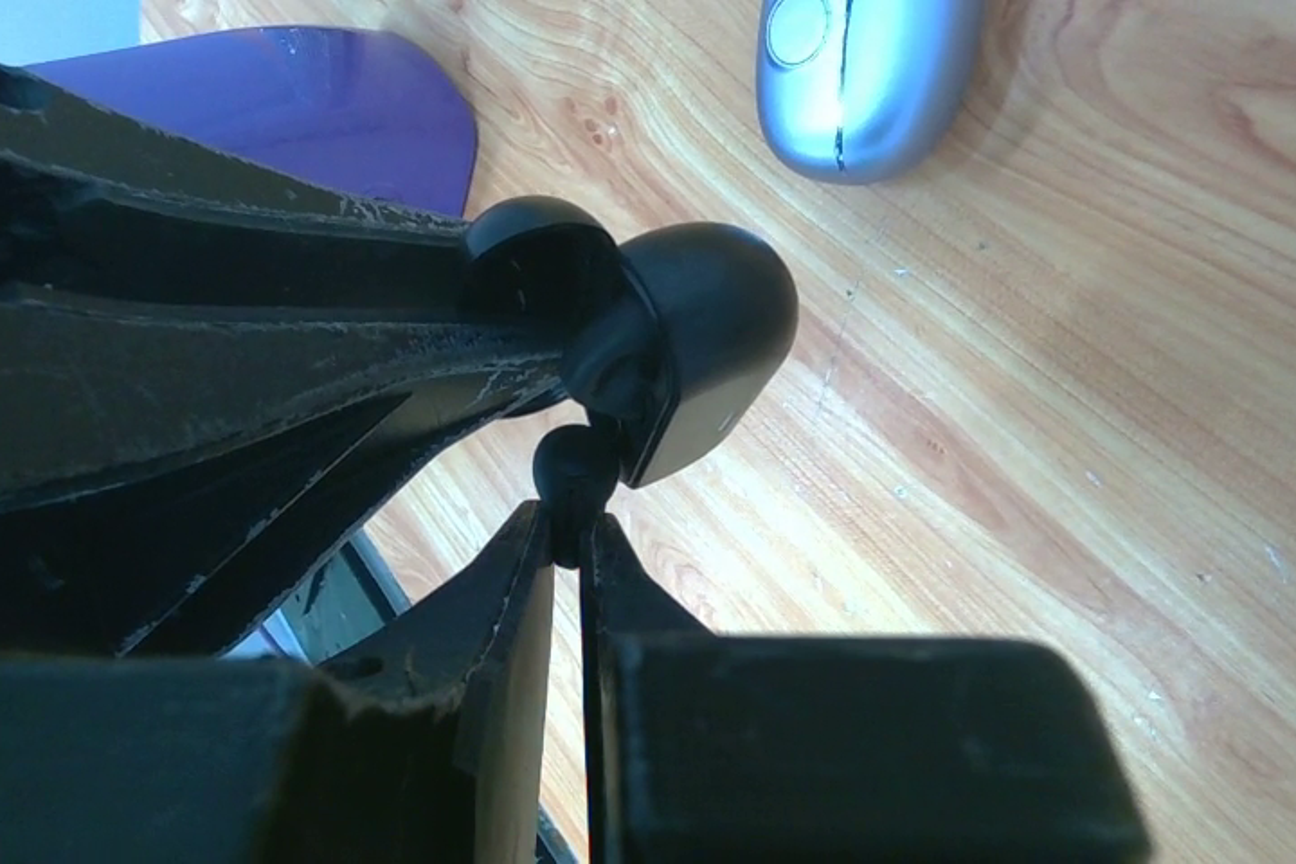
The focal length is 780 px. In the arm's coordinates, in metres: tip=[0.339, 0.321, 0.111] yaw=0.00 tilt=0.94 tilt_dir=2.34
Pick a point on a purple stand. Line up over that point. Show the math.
Purple stand: at (328, 103)
Going straight down, the gripper lands at: (818, 428)
Gap right in the picture ≈ -0.160 m
Gap up in the picture ≈ 0.097 m
Picture right, in the arm's axes = (cos(yaw), sin(yaw)) = (cos(0.00), sin(0.00)) = (1.000, 0.000)
Picture up, in the arm's axes = (-sin(yaw), cos(yaw)) = (0.000, 1.000)
Move = gap right · picture right + gap up · picture up = -0.160 · (1.000, 0.000) + 0.097 · (0.000, 1.000) = (-0.160, 0.097) m
Goal = tip + move = (0.339, 0.321) + (-0.160, 0.097) = (0.179, 0.418) m
Length of the move = √((-0.160)² + 0.097²) = 0.187 m
Lined up before moving (within 0.02 m)? 0.187 ≥ 0.02, so no
